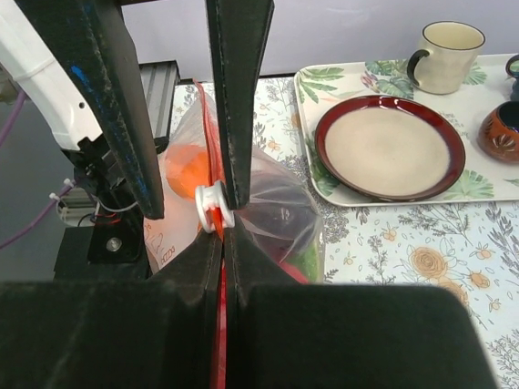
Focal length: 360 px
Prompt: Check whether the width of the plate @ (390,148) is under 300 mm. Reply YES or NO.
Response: YES.

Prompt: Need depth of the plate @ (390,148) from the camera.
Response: It's about 20.5 in away.

